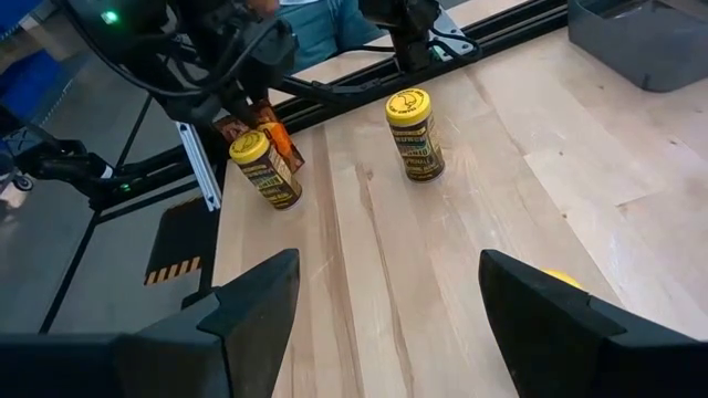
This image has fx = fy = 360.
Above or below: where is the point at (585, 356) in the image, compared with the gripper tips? Below
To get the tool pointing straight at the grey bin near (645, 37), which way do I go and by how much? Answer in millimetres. 299 millimeters to the right, 86 millimeters up
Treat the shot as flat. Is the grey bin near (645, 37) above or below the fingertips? Above
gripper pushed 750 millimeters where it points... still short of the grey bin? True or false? False
